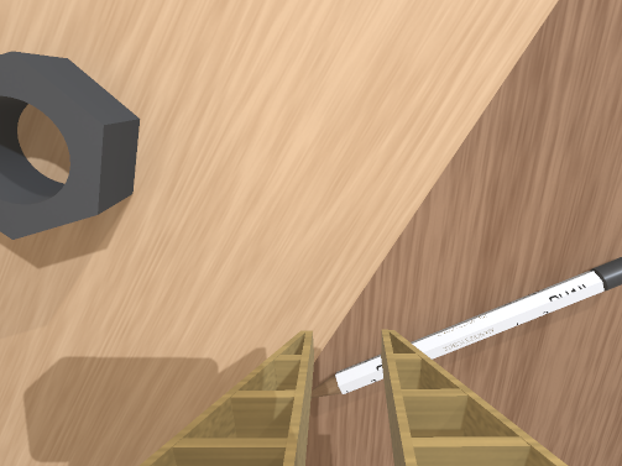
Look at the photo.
Operator: how far in front of the tool tip is the pencil, along the approach
In centimetres, please. No need to be exact. Say it as you would aloud.
Robot: three centimetres
Operator: What is the depth gap between the gripper fingertips and point <474, 156>, along the approach direction only, in centimetres? No need to be exact. Say it as you would aloud.
Robot: four centimetres
Operator: For alignment with the pencil, is a left correction of the hand required?
Robot: no
Operator: Tool tip moves 6.1 centimetres along its heading. Still short of point <466, 204> afterwards?
Robot: no
Operator: How far does point <83, 312> lie from the point of view of this shot, in centimetres? No need to be exact. Say it as you would aloud.
Robot: twelve centimetres
Operator: gripper to point <474, 156>: go left or go right?
Robot: right
Operator: Does aligning the hand with point <83, 312> involve moving right?
Robot: no
Operator: Give the two-axis move, ignoring depth, that centers the gripper on point <466, 204>. In centimetres, please. No need to be exact. Say it as you would aloud.
Robot: right: four centimetres and up: two centimetres
